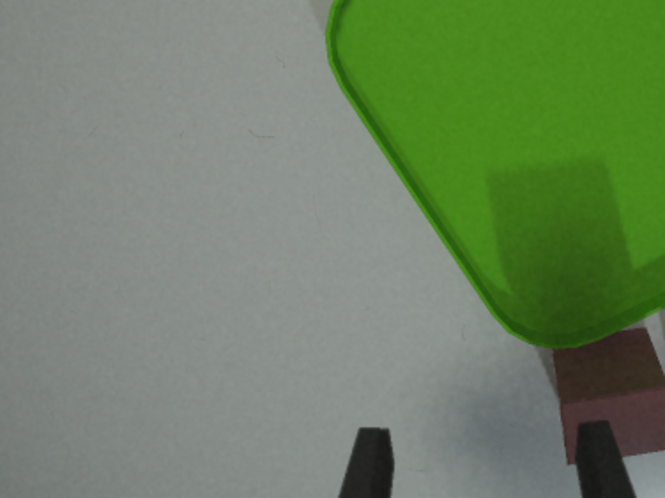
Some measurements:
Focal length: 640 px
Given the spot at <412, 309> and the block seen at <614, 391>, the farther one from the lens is the spot at <412, 309>.
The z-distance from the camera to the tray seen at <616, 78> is 306 millimetres.
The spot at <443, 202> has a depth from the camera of 360 millimetres.
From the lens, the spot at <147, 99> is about 375 millimetres away.
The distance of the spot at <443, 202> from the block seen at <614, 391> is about 146 millimetres.
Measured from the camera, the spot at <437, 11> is 313 millimetres away.
